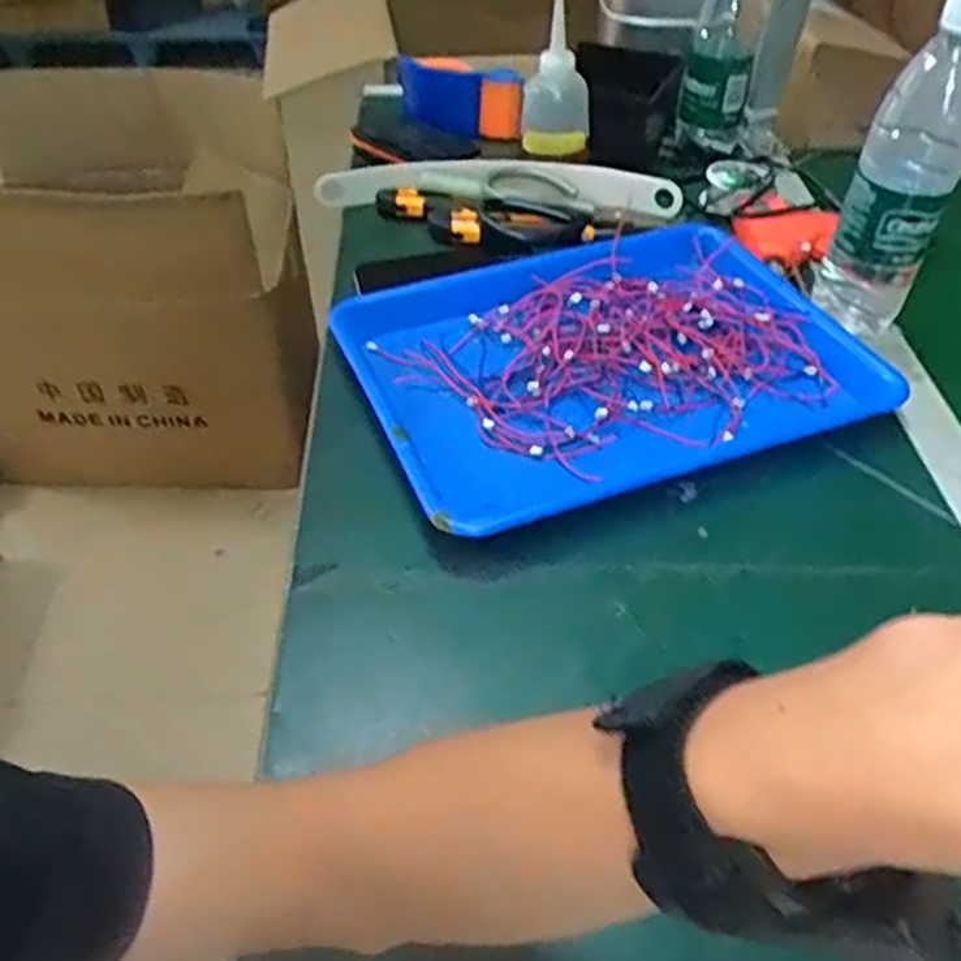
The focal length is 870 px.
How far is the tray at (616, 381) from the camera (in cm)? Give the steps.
Edge pixels: (419, 502), (883, 359)
Actual size ≈ 34.5 cm
Size in pixels = sqrt((883 - 419)^2 + (502 - 359)^2) = 486 px
Depth = focal length * actual size / size in pixels = 870 * 34.5 / 486 = 61.8 cm
